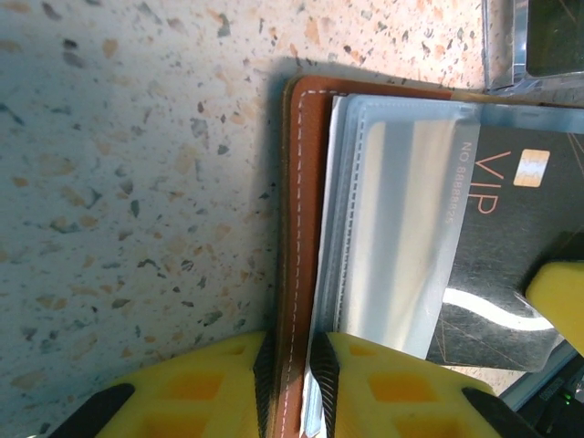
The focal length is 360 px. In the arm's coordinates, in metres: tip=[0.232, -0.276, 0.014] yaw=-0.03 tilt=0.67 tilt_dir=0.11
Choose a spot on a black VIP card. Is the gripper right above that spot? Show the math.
Black VIP card: pixel (524, 214)
Where the gripper would land: (296, 348)
Offset right in the picture ≈ 0.074 m
Offset up in the picture ≈ 0.026 m
Picture right, in the arm's axes = (cos(yaw), sin(yaw)) = (cos(-0.03), sin(-0.03)) = (1.000, -0.030)
Picture up, in the arm's axes = (-sin(yaw), cos(yaw)) = (0.030, 1.000)
Move = offset right × picture right + offset up × picture up = 0.074 × (1.000, -0.030) + 0.026 × (0.030, 1.000) = (0.075, 0.024) m
New position = tip + move = (0.232, -0.276) + (0.075, 0.024) = (0.307, -0.252) m
Length of the move = √(0.075² + 0.024²) = 0.079 m
Lined up (within 0.02 m)? 0.079 ≥ 0.02, so no
